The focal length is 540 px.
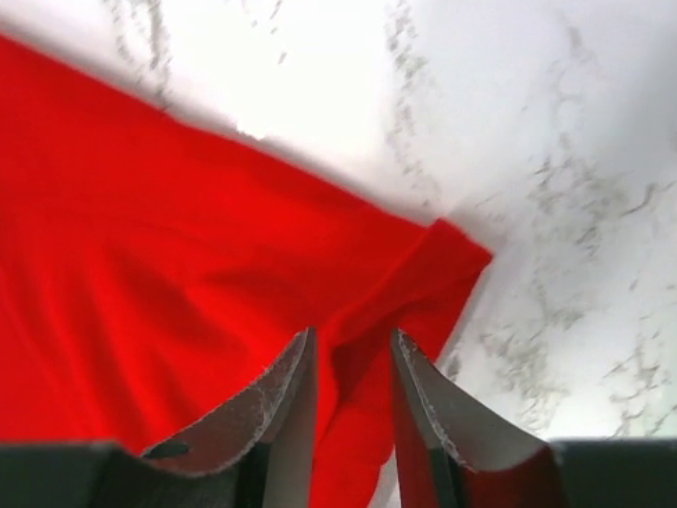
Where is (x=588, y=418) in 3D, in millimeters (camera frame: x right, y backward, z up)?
(100, -210, -66)

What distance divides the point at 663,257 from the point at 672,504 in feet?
0.61

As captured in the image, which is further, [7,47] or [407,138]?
[7,47]

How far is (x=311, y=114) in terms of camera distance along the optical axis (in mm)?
206

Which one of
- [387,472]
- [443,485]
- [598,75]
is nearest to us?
[443,485]

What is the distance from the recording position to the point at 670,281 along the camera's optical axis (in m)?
0.19

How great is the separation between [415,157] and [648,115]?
8.0cm

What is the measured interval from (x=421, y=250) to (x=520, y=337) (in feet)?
0.18

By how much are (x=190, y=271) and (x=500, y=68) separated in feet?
0.47

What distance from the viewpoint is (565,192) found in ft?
0.63

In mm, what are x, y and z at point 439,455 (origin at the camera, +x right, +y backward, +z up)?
(13, -68, -26)

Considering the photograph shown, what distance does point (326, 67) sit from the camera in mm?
200

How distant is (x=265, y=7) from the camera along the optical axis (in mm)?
200

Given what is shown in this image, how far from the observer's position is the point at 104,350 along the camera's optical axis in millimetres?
245

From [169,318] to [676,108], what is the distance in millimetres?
210

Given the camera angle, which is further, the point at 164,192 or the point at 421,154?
the point at 164,192

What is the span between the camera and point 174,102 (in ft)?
0.71

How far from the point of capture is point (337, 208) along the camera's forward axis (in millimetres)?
207

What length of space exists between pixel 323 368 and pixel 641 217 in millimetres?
129

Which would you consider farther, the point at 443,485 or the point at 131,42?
the point at 131,42

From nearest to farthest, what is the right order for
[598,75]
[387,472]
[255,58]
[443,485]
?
[443,485]
[598,75]
[255,58]
[387,472]

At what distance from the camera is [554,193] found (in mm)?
192

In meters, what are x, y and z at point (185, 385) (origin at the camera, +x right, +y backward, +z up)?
(-0.068, -0.243, -0.059)
